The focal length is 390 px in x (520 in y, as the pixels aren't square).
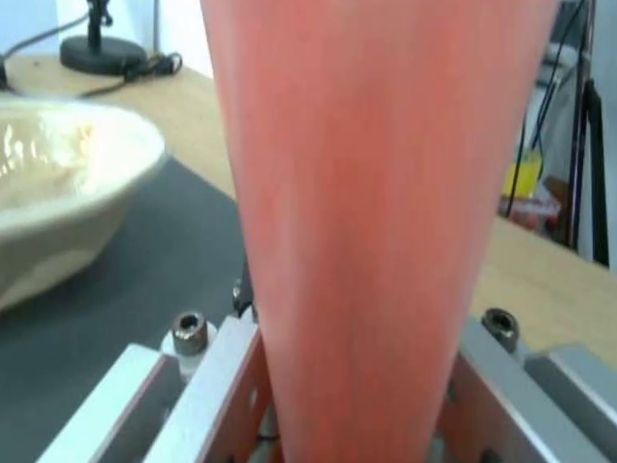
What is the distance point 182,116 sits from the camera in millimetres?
550

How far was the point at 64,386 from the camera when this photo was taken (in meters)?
0.188

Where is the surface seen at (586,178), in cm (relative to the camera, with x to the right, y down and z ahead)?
(134.8, -19.5, 198.0)

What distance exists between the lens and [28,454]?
162 mm

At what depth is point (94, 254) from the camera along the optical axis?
249 millimetres

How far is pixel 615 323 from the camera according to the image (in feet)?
1.107

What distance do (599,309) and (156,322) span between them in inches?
14.12

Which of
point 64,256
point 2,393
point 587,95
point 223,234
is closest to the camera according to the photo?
point 2,393

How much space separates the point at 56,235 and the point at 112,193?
0.034m

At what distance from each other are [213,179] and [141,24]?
22.28 inches

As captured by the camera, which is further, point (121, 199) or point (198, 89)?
point (198, 89)

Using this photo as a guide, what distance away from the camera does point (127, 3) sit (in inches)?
32.91

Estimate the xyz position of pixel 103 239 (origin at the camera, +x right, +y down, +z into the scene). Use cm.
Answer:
(-13.4, 0.4, 24.7)

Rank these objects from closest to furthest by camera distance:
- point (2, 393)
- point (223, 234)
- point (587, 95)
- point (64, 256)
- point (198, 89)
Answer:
point (2, 393) → point (64, 256) → point (223, 234) → point (198, 89) → point (587, 95)

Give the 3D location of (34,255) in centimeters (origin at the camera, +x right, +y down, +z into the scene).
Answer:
(-15.3, 1.0, 20.8)

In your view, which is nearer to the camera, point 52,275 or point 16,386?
point 16,386

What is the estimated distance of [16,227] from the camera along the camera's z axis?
183mm

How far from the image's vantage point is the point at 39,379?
18.8 cm

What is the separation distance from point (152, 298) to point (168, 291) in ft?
0.036

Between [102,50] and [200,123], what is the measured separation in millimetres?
270

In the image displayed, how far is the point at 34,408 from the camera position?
0.580 feet

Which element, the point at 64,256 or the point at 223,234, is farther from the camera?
the point at 223,234

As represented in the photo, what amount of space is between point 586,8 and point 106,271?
236.4 cm
